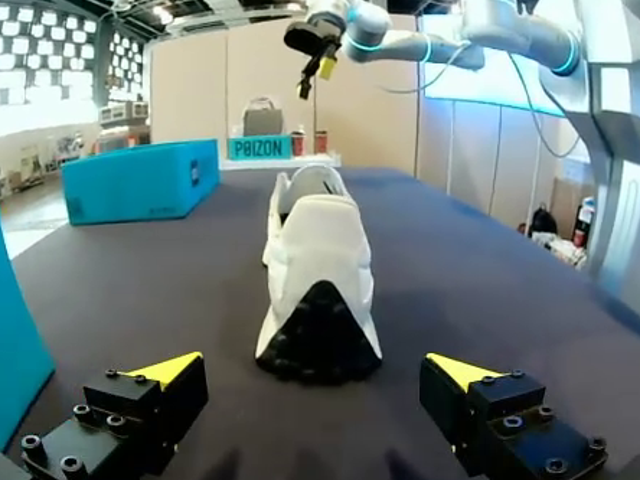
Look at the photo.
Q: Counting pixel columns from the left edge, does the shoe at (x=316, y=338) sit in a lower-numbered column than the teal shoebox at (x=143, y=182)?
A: no
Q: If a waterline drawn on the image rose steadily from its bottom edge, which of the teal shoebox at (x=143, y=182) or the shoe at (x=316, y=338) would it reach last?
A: the teal shoebox
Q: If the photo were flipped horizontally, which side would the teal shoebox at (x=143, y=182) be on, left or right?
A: right
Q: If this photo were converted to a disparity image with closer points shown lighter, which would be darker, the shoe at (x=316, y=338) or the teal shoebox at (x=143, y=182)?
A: the teal shoebox
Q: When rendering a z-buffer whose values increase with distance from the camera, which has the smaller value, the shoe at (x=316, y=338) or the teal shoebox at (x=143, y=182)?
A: the shoe
